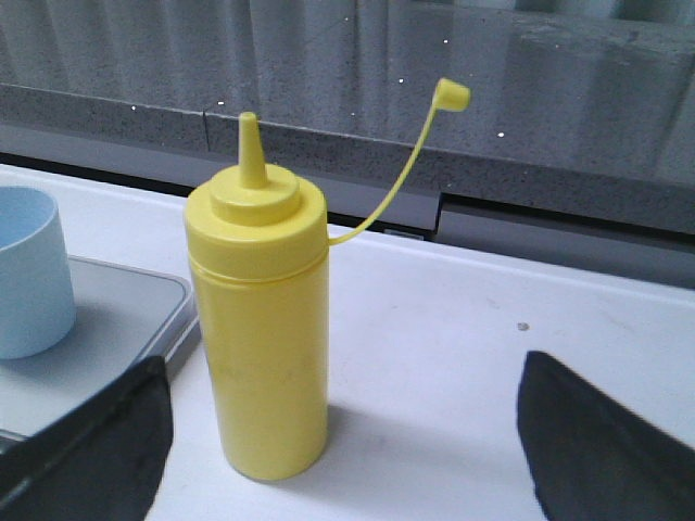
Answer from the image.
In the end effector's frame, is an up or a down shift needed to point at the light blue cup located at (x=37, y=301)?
It's down.
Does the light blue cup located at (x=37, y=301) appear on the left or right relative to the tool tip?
Left, no doubt.
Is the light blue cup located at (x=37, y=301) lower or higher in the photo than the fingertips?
In the photo, the light blue cup located at (x=37, y=301) appears higher than the fingertips.
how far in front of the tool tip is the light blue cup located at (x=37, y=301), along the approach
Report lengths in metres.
It's 0.172 m.
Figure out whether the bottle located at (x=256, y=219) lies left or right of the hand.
Should be left.
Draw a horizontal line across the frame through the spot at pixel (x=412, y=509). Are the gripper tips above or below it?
The gripper tips appear above the spot at pixel (x=412, y=509) in the frame.
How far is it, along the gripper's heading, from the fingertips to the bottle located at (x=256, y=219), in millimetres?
Around 107 mm to go.
